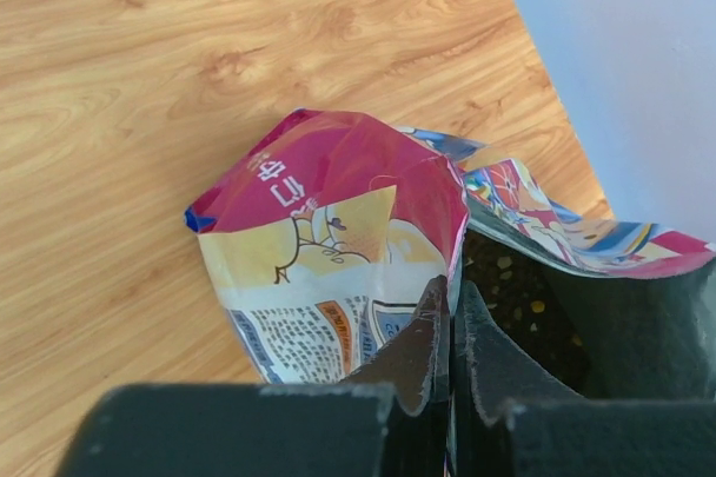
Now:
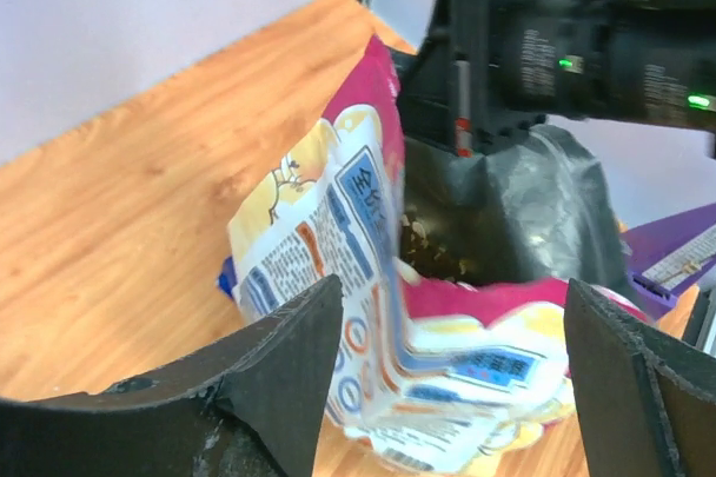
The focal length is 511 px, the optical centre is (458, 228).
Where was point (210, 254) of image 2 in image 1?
[179, 155]
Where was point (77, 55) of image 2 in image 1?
out of view
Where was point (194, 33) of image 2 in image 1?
out of view
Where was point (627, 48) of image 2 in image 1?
moved
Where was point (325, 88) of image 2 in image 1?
out of view
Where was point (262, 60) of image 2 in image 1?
out of view
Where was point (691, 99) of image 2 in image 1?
moved
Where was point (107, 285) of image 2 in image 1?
[6, 152]
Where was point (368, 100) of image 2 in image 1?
moved
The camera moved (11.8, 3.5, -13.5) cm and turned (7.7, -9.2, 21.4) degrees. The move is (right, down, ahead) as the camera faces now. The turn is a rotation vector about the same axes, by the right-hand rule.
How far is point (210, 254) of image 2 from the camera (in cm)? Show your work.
Same point in image 1: (179, 155)
Lens distortion: small
With the camera's turn undone = (179, 155) rotated by (-7.7, 9.2, -21.4) degrees = (281, 310)
Parallax in x = 281 − 210 = 71 px
Pixels from centre = 281 − 458 = -177 px
Depth = (focal length × move right − pixels from centre × move ahead) ÷ parallax = (511 × 11.8 − (-177) × (-13.5)) ÷ 71 = (6029.8 − 2389.5) ÷ 71 = 3640.3 ÷ 71 = 51.3 cm
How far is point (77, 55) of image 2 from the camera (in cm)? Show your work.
Same point in image 1: out of view, so can't triangulate
Depth by eye ≈ 46.9 cm
